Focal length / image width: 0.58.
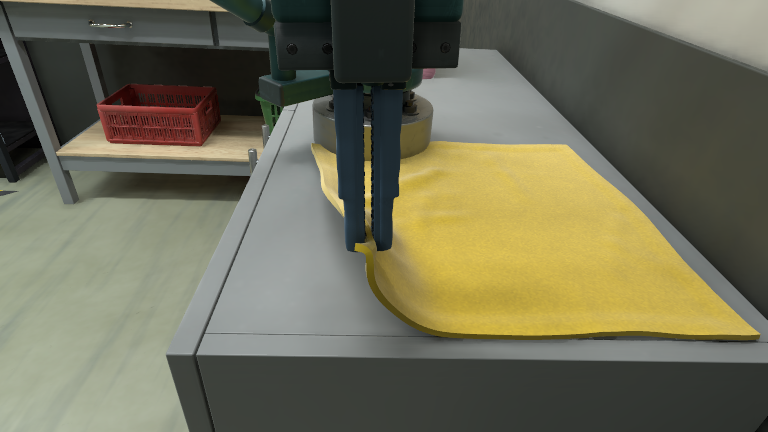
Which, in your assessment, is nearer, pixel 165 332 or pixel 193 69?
pixel 165 332

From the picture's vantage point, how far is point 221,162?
74.55 inches

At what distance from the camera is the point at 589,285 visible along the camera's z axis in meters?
0.352

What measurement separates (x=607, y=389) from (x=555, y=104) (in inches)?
20.62

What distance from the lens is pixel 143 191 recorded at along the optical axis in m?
2.095

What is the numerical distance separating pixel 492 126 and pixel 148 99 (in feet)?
6.498

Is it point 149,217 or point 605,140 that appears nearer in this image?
point 605,140

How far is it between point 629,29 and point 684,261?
0.961ft

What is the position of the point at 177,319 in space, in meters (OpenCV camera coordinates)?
(-0.653, 0.327, 1.443)

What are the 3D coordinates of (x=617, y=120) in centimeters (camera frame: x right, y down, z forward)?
(27.9, -11.4, 54.6)

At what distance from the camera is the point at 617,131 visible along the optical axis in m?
0.545

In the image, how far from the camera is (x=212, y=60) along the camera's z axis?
2210mm

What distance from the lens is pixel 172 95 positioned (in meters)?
2.297

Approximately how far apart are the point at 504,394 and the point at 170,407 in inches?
45.02

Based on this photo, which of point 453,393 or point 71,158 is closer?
point 453,393

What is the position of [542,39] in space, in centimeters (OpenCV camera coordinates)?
(27.4, -30.5, 78.8)

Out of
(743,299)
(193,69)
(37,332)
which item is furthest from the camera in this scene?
(193,69)

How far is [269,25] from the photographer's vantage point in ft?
1.416

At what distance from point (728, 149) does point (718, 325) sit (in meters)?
0.153

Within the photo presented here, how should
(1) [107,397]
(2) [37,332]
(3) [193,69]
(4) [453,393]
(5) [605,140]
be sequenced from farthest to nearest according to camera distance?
1. (3) [193,69]
2. (2) [37,332]
3. (1) [107,397]
4. (5) [605,140]
5. (4) [453,393]

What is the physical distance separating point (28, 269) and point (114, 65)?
43.33 inches

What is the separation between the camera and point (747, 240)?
0.357 metres

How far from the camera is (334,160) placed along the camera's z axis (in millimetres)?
511
